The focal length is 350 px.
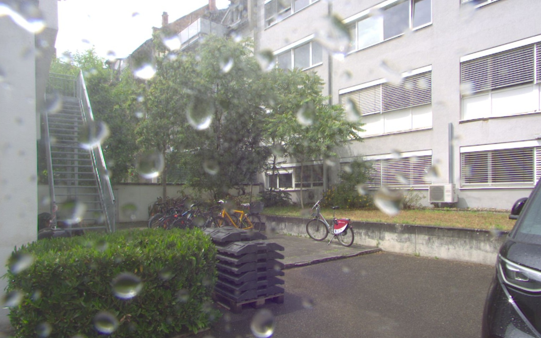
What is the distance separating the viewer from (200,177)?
49.9 feet

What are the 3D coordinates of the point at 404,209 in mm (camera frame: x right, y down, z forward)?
(4826, 1420, 12613)

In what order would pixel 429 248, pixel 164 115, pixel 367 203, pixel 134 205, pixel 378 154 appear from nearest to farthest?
pixel 429 248 → pixel 164 115 → pixel 367 203 → pixel 378 154 → pixel 134 205

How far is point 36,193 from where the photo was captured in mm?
4462

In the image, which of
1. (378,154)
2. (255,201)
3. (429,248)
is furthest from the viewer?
(255,201)

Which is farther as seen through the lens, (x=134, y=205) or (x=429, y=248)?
(x=134, y=205)

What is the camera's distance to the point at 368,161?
15398mm

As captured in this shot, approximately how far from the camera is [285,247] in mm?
8715

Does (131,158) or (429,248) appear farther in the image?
(131,158)

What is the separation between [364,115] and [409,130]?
223 cm

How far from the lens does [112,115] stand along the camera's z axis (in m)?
15.6

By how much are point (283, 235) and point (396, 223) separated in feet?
12.4

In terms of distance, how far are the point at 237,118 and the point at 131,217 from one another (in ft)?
23.1

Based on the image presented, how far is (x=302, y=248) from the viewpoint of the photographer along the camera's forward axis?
8762 mm

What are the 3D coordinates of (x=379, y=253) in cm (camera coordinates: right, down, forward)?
(263, 197, 837)

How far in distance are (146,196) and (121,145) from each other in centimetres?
253

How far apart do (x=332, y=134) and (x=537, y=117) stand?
6206mm

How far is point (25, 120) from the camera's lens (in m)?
4.47

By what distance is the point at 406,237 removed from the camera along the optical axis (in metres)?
8.15

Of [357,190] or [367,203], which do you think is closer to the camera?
[367,203]

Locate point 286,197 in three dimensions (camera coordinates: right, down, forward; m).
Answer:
(0.72, 1.27, 15.69)

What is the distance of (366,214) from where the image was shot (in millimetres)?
11176

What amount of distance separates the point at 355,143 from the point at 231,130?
227 inches
